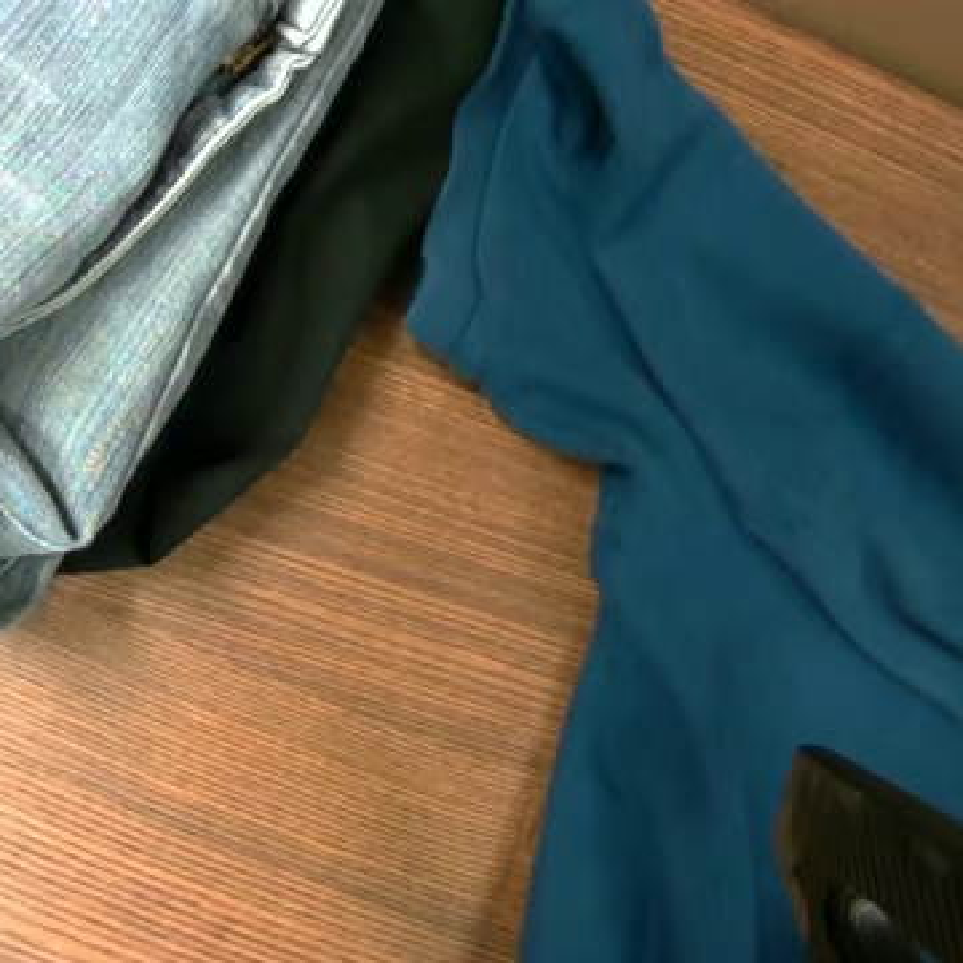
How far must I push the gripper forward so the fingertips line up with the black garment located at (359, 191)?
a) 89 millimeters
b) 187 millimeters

b)

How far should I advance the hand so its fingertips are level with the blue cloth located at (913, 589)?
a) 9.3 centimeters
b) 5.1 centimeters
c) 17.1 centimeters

c)

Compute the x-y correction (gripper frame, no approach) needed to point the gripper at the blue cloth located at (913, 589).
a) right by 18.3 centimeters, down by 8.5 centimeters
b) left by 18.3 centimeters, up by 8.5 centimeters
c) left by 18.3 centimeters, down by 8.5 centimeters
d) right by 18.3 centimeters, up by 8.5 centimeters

a)

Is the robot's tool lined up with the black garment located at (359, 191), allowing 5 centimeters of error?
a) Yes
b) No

a)

